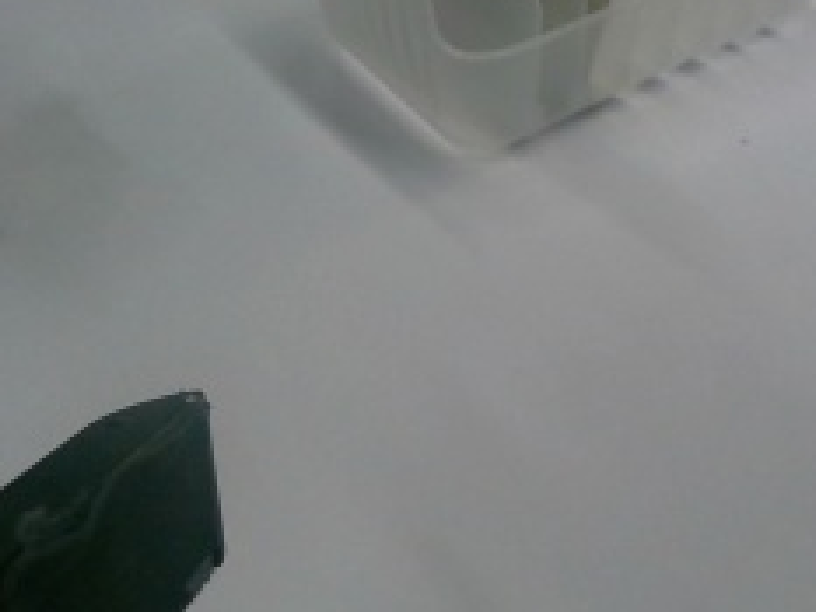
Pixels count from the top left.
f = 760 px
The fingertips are 106 millimetres off the table.
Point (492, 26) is 45 millimetres above the table.
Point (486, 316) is 0 millimetres above the table.
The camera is 202 millimetres above the table.
